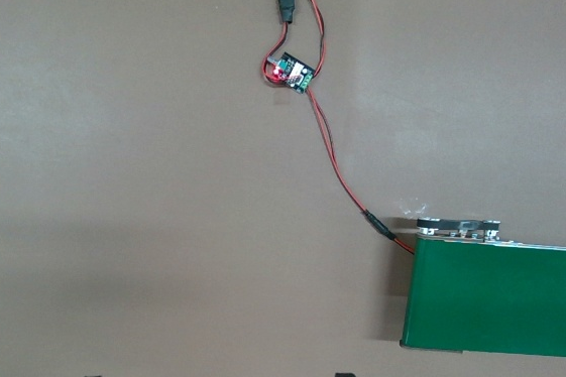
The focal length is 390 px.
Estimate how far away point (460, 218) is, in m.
0.565
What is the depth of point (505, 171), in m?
0.553
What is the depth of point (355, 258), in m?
0.577
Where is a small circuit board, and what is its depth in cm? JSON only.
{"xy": [291, 71], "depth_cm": 52.3}
